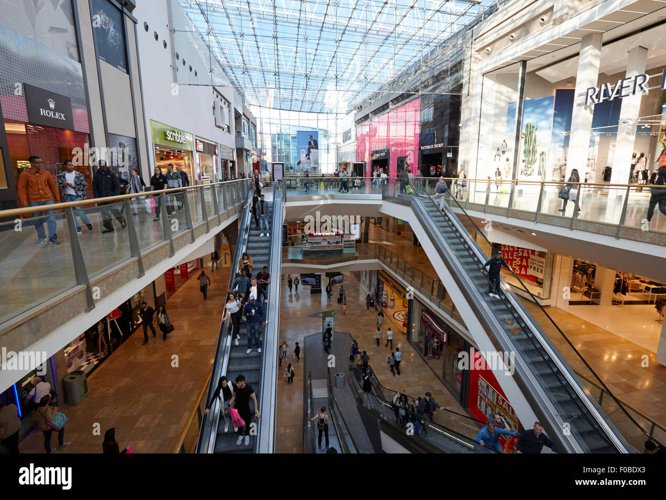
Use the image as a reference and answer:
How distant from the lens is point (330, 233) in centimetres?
2306

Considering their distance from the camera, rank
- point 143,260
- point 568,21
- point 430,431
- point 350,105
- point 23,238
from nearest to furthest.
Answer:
point 23,238
point 143,260
point 430,431
point 568,21
point 350,105

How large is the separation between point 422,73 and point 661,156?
13.4 metres

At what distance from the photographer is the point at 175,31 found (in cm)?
1365

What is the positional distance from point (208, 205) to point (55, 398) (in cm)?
656

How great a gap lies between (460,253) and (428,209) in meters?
2.64

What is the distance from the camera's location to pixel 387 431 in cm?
960

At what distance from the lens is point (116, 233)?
4080 millimetres

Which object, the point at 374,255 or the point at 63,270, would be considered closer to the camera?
the point at 63,270

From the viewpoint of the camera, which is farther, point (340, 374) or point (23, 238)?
point (340, 374)

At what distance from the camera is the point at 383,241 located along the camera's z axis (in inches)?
947

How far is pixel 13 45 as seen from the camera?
6524mm

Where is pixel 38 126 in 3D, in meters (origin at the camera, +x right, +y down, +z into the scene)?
(-6.56, -2.75, 7.28)

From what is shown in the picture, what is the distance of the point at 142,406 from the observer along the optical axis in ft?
28.0

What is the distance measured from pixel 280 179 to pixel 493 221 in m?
8.40

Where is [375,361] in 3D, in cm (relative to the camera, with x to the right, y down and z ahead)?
(189, 498, 1463)

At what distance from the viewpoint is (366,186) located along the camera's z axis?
1571 cm

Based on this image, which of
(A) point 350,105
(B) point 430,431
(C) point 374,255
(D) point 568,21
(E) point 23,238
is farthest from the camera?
(A) point 350,105

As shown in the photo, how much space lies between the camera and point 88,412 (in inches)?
330

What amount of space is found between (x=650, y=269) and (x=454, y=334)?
6.56 metres

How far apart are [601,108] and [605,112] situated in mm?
251

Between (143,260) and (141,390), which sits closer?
(143,260)

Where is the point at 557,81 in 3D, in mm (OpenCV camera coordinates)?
(10513, -7902, 15385)
